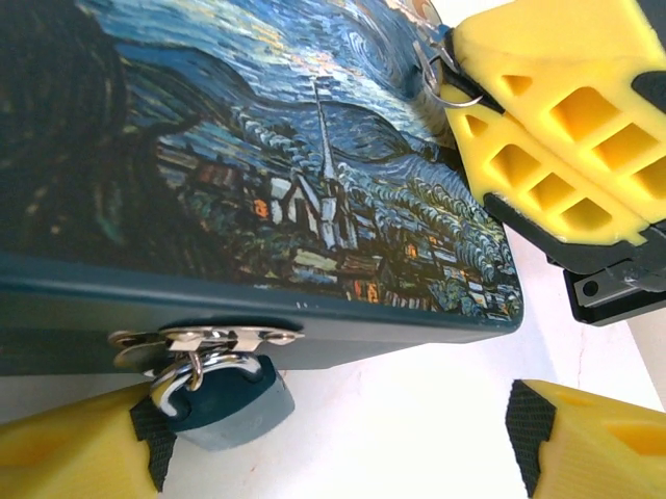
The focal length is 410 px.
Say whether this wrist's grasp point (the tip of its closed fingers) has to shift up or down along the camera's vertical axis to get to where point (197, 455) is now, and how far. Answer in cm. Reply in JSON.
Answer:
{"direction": "down", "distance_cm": 2.1}

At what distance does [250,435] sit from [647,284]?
0.110 meters

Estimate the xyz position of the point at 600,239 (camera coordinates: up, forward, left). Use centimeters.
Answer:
(0.2, 10.6, -7.0)

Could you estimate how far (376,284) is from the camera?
70 mm

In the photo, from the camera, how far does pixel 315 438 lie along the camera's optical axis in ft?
0.459

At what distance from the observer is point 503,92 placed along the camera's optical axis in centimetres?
9.0

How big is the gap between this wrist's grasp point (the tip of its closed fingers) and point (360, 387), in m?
0.072

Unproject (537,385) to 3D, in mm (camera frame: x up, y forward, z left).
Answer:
(-28, 85, -43)

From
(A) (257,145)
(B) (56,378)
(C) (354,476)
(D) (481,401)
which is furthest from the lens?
(D) (481,401)

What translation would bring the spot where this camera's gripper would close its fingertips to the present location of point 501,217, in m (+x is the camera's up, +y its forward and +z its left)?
(0.044, 0.020, -0.045)

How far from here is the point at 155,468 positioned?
0.277 feet

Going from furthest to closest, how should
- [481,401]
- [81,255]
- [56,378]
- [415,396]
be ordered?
[481,401]
[415,396]
[56,378]
[81,255]

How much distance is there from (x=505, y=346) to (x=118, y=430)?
9.66 inches

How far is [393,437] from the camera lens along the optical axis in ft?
0.543

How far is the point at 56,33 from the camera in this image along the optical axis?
0.046 metres

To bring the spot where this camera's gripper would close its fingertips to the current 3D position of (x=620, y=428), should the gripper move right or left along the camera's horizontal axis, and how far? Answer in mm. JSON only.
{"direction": "right", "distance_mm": 48}

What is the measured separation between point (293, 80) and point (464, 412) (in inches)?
7.44

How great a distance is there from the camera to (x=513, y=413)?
0.299 feet

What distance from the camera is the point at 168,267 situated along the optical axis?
4.5 cm

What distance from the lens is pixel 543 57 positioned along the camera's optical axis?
0.082 metres

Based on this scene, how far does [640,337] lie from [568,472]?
60.5 cm

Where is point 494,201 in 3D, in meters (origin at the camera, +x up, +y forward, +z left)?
(0.013, 0.111, -0.044)

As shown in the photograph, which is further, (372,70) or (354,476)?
(354,476)

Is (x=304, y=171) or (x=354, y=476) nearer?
(x=304, y=171)

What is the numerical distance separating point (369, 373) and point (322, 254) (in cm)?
11.8

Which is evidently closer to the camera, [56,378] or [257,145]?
[257,145]

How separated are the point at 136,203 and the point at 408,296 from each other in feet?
0.160
